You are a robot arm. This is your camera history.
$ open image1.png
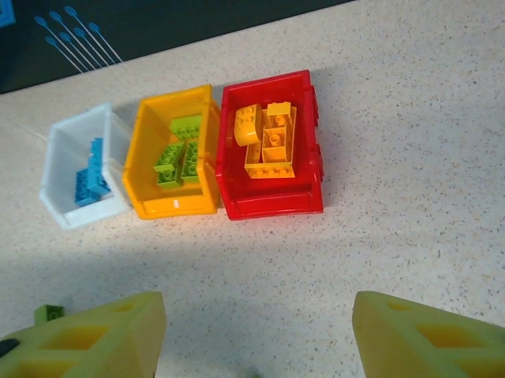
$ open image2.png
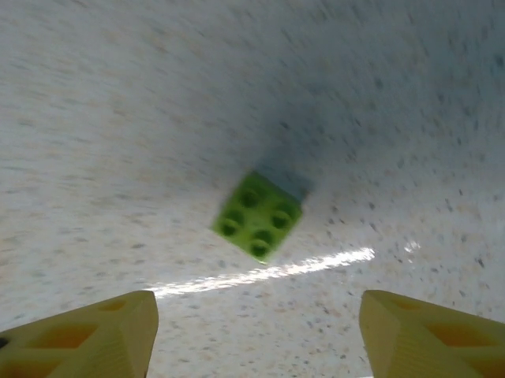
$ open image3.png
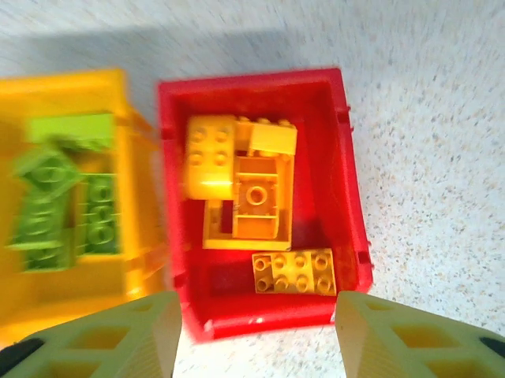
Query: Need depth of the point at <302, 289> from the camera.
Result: 23.7 centimeters
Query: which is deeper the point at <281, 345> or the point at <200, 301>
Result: the point at <281, 345>
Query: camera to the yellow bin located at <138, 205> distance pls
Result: 19.3 centimeters
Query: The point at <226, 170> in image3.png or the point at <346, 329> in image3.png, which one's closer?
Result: the point at <346, 329> in image3.png
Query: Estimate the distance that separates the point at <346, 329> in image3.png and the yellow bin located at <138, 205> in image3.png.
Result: 14.9 centimeters
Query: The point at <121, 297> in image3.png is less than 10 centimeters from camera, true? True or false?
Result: false
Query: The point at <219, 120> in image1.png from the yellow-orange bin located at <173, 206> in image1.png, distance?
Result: 14.0 centimeters
